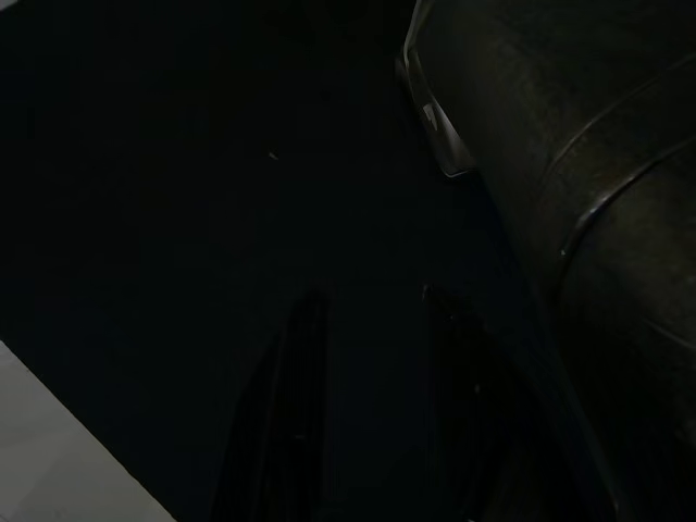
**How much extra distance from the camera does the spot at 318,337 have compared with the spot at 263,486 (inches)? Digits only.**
0.9

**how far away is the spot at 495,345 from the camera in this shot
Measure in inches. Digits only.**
3.2

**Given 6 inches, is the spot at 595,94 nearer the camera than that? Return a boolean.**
True

